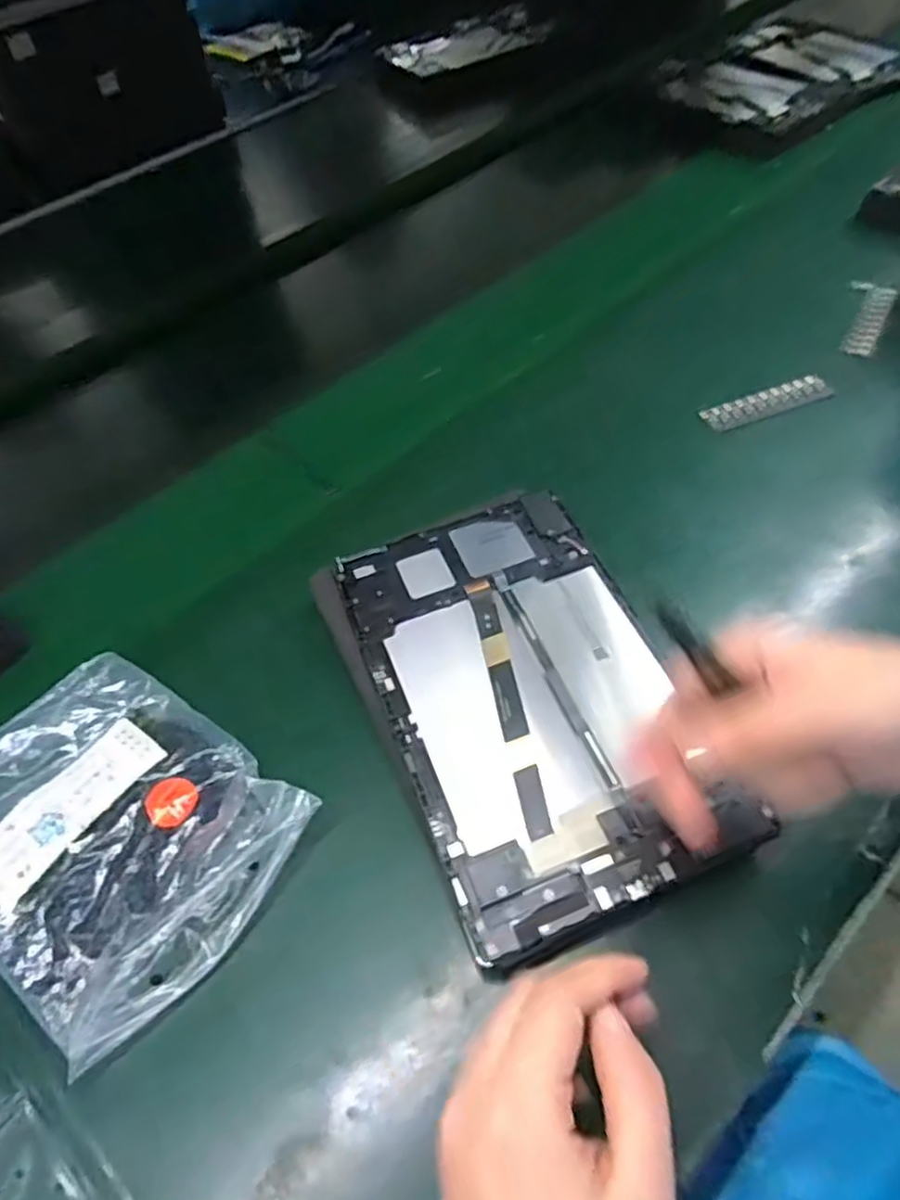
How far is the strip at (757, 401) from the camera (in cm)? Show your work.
Endpoints: (704, 425), (827, 383)
Physical span ≈ 9.5 cm
Span in pixels = √((827 − 704)² + (425 − 383)²) = 130 px
Focal length ≈ 720 px
Distance from the camera = focal length × physical span / span in pixels = 720 × 9.5 / 130 = 52.6 cm
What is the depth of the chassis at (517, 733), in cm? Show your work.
Endpoints: (461, 514), (636, 911)
Physical span ≈ 22.9 cm
Span in pixels = √((636 − 461)² + (911 − 514)²) = 434 px
Distance from the camera = focal length × physical span / span in pixels = 720 × 22.9 / 434 = 38.0 cm
